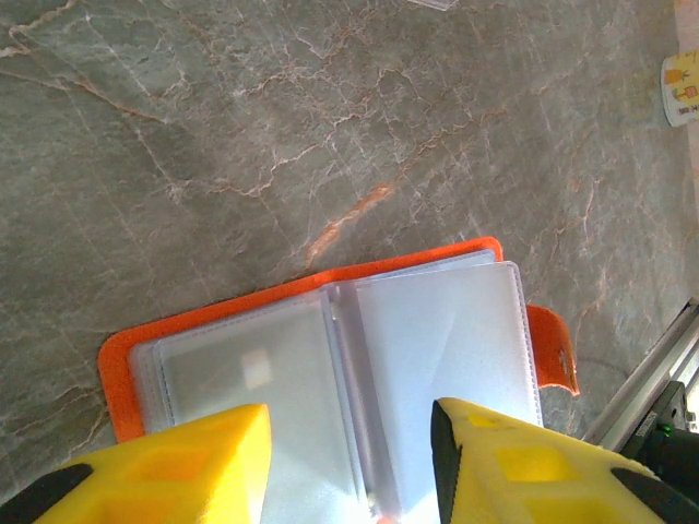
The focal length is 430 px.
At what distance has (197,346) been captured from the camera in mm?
120

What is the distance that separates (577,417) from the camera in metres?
0.288

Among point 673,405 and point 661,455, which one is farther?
point 673,405

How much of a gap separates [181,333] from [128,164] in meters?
0.049

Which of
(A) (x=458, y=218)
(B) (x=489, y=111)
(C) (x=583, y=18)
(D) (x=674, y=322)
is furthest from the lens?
(D) (x=674, y=322)

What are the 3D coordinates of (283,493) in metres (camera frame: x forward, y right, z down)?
(0.127, -0.018, 0.069)

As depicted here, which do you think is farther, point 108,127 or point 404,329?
point 404,329

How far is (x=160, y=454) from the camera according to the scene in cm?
7.1

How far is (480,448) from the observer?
68 mm

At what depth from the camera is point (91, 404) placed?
0.358 ft

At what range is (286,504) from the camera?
12.8 cm

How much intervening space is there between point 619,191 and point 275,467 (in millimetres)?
359

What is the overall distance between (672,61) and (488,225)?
389 mm

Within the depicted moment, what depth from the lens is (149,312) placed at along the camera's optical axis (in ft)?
0.390

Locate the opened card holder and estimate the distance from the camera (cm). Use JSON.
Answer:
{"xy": [120, 366], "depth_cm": 11.2}

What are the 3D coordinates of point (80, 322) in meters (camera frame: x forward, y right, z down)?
(0.108, -0.067, 0.015)

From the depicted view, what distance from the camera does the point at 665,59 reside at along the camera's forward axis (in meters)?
0.453

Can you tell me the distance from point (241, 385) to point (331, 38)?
130mm
